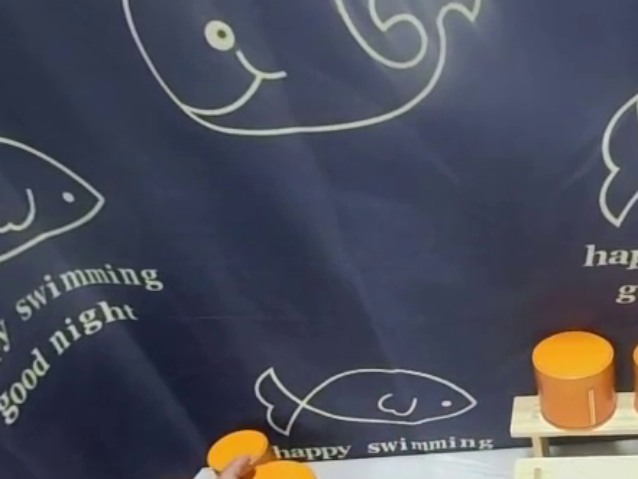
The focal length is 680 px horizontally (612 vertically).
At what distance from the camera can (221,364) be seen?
0.739 m

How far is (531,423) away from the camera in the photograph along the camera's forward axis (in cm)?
59.9

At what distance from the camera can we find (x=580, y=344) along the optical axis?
0.564 meters

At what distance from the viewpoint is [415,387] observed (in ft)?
2.219

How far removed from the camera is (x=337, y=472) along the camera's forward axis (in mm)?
762

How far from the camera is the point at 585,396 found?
1.786 feet

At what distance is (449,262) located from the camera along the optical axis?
56.8 cm

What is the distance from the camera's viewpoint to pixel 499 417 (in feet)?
2.205

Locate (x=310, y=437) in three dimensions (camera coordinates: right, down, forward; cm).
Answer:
(-1.3, 24.7, 77.7)

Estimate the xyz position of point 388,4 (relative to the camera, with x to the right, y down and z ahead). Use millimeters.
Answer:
(46, -158, 455)

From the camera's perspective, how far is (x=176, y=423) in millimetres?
792

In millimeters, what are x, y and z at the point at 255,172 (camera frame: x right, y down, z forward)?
(-44, -54, 568)
